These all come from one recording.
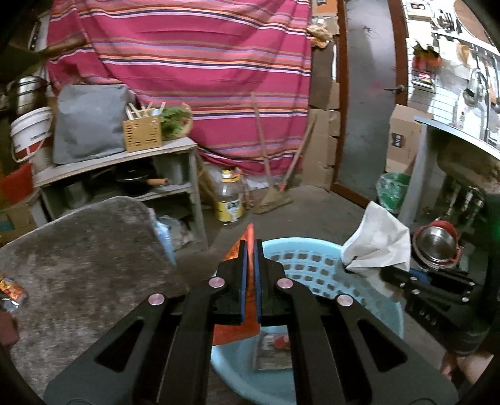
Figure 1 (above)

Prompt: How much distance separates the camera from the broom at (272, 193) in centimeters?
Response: 135.5

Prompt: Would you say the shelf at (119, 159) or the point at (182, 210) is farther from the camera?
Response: point at (182, 210)

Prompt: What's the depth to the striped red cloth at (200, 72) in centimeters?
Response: 90.6

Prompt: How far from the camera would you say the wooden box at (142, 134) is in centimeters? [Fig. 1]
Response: 62.9

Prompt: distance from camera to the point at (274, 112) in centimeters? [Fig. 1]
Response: 126.0

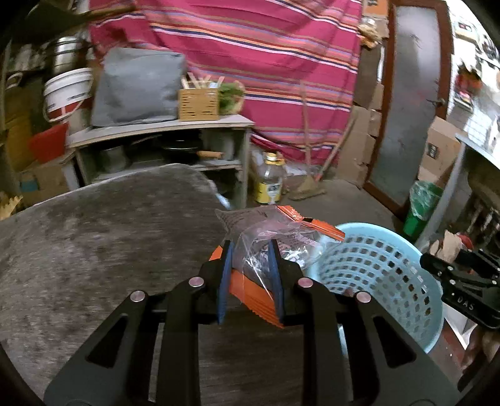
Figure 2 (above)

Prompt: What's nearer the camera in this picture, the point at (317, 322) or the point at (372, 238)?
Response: point at (317, 322)

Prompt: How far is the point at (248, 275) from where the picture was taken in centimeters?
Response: 11.1

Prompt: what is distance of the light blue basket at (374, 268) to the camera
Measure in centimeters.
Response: 30.6

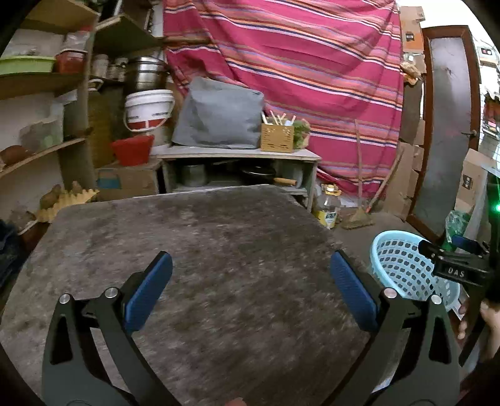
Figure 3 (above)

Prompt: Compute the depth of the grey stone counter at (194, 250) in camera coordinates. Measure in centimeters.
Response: 32.4

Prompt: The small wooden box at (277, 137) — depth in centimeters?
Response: 85.0

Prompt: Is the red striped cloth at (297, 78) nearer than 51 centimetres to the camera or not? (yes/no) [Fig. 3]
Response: No

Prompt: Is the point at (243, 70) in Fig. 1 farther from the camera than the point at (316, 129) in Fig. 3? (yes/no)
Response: No

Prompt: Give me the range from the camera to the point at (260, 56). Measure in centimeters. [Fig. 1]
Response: 101.4

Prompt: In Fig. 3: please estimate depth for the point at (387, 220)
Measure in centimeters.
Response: 136.8

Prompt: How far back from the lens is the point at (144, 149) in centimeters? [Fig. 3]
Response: 77.4

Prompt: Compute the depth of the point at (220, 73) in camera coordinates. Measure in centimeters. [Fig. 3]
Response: 96.8

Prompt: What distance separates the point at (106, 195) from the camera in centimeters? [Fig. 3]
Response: 73.0

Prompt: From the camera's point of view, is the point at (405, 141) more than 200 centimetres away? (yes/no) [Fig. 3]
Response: No

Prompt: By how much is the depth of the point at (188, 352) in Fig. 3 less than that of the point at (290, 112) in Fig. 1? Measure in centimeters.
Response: 115.3

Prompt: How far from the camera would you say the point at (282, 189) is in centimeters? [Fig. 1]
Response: 146.0

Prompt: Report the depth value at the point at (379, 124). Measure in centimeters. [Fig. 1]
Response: 104.3

